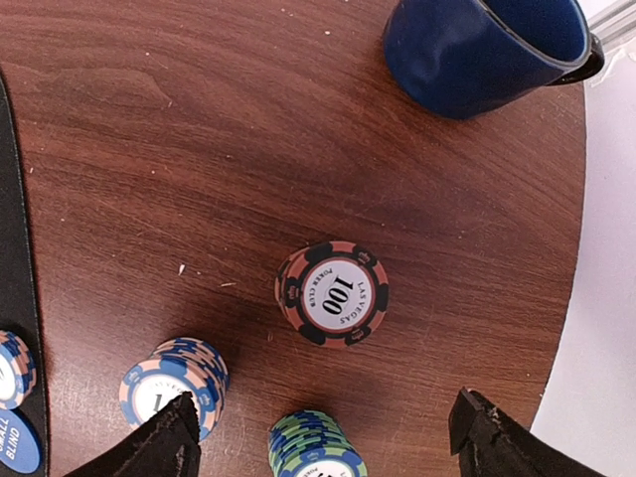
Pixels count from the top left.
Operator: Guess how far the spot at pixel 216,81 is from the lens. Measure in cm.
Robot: 15.7 centimeters
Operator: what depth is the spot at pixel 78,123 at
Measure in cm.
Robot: 14.0 centimeters
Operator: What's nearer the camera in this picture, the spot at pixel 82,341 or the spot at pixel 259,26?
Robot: The spot at pixel 82,341
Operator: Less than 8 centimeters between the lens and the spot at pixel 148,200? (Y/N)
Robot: N
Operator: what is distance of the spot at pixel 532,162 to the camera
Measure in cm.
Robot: 19.5 centimeters
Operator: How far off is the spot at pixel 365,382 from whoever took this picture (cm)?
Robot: 16.3 centimeters
